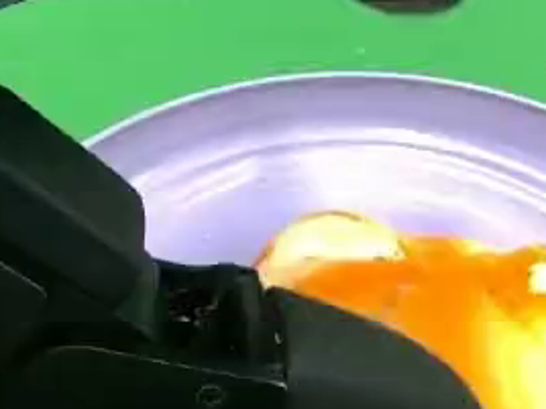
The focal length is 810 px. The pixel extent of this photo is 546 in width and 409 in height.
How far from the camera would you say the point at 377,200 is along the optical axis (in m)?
0.253

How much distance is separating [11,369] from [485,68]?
29.1cm

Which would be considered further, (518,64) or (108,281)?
(518,64)

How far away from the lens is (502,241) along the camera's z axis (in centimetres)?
23.6

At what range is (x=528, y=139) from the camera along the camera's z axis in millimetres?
252

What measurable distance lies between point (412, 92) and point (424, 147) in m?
0.019

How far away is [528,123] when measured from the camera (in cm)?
25.2

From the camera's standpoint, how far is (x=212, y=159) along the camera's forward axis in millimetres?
258

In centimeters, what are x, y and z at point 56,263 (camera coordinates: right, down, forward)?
(-2.3, 0.6, 8.7)

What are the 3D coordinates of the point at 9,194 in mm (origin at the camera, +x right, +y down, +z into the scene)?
(-27, -1, 85)

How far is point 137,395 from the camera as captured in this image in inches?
3.52

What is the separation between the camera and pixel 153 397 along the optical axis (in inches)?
3.53

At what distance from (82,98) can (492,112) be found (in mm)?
164

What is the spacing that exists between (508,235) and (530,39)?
0.524ft

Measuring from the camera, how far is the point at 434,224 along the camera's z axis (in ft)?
0.801

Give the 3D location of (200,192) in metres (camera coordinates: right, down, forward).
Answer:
(-0.022, -0.004, 0.251)

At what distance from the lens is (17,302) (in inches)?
3.30

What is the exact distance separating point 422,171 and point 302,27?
5.77 inches

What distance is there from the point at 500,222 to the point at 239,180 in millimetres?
82
